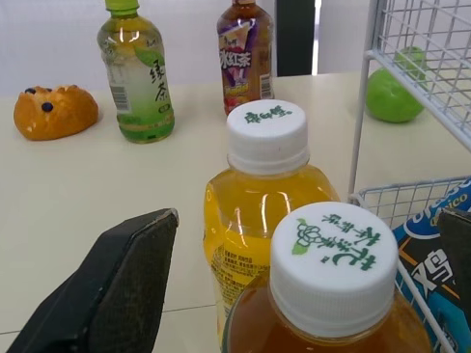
Jaw opening for the ribbed white cap at (334, 251) in cm? Roughly is fine. Say it as you would aloud. Three centimetres.
how far away is the yellow bottle at (269, 179) from the camera in this shot
In cm, please. Roughly is fine. Say it as you would aloud. Fourteen centimetres.
Find which of the green-tea bottle at (130, 41) and the ribbed white cap at (334, 251) lies farther from the camera. The green-tea bottle.
